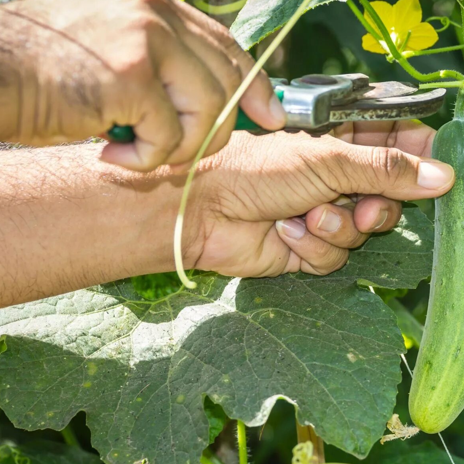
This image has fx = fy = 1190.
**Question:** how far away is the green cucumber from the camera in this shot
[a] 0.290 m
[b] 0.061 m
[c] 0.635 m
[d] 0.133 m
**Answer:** c

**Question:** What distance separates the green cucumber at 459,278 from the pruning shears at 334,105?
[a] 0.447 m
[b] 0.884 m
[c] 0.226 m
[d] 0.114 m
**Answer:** d

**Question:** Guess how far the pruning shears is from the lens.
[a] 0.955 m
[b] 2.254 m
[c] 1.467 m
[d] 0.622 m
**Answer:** d

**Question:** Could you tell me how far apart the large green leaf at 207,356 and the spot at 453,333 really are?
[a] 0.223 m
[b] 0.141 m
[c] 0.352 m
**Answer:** b

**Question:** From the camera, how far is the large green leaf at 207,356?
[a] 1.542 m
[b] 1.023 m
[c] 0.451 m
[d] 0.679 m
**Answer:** d

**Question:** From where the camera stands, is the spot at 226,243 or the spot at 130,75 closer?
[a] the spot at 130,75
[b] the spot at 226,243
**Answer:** a

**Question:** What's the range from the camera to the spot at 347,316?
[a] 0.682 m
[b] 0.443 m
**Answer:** a

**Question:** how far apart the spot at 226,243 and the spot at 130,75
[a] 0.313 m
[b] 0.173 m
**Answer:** b

